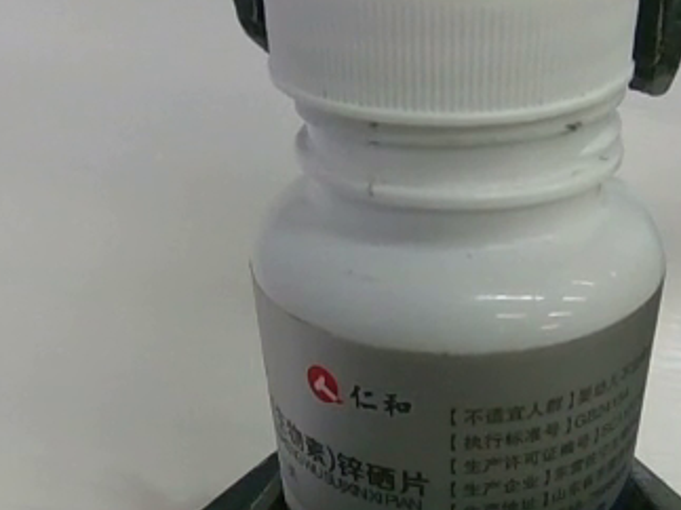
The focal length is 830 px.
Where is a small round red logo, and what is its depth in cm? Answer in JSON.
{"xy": [323, 384], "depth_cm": 8.8}
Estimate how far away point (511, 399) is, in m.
0.08
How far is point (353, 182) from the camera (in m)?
0.08
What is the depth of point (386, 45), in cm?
7.2
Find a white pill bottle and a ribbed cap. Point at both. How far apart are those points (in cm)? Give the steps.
White pill bottle: pixel (460, 268), depth ≈ 8.1 cm
Ribbed cap: pixel (431, 20), depth ≈ 7.0 cm
Difference in the image plane ≈ 2.0 cm
Depth difference = 8.1 - 7.0 = 1.1 cm
Straight-line distance = √(difference in the image plane² + depth difference²) = √(2.0² + 1.1²) = 2.3 cm
